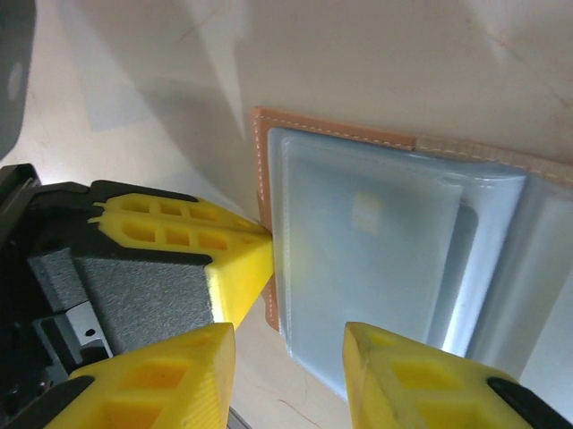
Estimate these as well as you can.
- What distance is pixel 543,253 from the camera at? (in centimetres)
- Looks like 7.6 cm.
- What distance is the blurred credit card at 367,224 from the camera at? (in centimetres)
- Looks like 9.1 cm.
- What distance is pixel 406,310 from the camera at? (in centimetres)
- Looks like 9.2 cm.
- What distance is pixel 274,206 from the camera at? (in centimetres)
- Looks like 11.9 cm.
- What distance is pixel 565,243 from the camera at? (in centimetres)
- Looks like 7.3 cm.
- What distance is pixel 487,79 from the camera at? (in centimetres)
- Looks like 7.3 cm.
